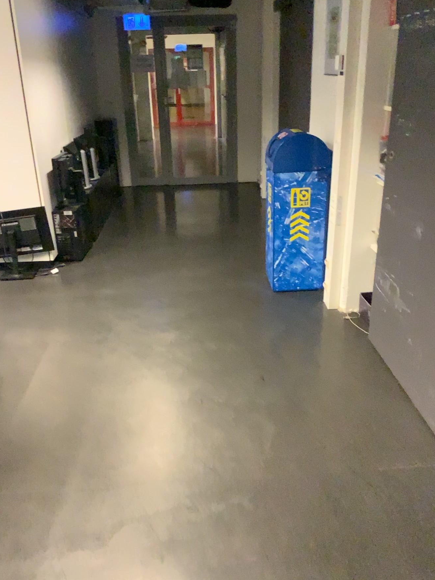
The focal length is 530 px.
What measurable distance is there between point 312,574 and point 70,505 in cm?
89

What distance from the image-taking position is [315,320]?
3.31 m

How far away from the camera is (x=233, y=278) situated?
3.99m

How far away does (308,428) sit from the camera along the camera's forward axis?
2315mm

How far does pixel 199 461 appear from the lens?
2.15m

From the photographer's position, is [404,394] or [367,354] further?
[367,354]

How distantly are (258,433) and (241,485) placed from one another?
0.32 meters

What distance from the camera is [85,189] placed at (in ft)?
15.8

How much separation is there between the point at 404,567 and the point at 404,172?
161 centimetres

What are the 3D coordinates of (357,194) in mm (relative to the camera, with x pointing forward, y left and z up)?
(3018, -808, 552)

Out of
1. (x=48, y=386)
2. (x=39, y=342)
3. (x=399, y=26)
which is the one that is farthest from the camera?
(x=39, y=342)

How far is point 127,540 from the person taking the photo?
5.90 ft

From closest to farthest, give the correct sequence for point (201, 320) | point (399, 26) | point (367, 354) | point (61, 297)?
1. point (399, 26)
2. point (367, 354)
3. point (201, 320)
4. point (61, 297)

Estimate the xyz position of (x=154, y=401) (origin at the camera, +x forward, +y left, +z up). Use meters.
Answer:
(2.54, 0.30, -0.54)

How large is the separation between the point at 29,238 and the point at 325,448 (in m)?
2.98

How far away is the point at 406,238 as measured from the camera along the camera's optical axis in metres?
2.40

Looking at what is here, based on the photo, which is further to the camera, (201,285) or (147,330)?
(201,285)

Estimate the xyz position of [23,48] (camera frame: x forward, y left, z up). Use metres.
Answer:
(3.86, 1.42, 1.77)

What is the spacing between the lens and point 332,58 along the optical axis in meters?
3.47

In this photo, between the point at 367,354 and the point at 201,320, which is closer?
the point at 367,354

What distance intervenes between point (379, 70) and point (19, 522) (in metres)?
2.55

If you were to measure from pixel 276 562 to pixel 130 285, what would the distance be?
2541 mm

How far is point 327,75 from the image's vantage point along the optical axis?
11.8 ft
